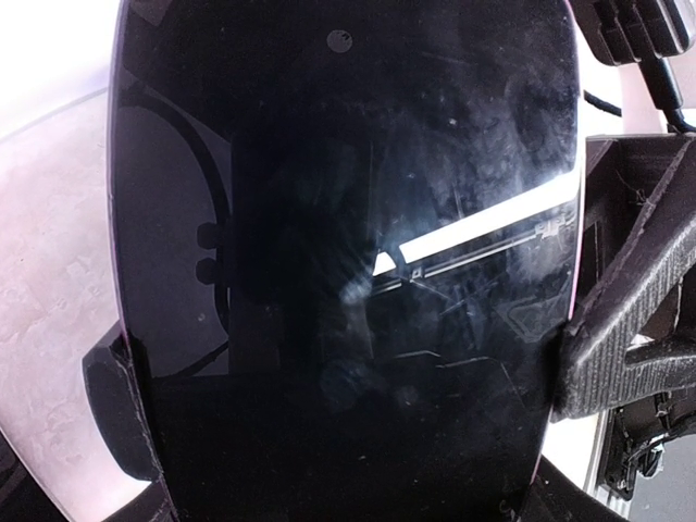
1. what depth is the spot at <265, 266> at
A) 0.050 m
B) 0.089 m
A
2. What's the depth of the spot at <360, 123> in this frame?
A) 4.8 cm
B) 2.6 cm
A
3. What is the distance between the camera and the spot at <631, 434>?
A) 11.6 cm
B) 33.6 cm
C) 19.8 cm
B
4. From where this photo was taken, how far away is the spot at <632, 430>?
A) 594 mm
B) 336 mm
B
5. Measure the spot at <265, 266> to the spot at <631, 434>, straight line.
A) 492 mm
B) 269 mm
A
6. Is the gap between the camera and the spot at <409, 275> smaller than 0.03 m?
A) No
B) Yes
A
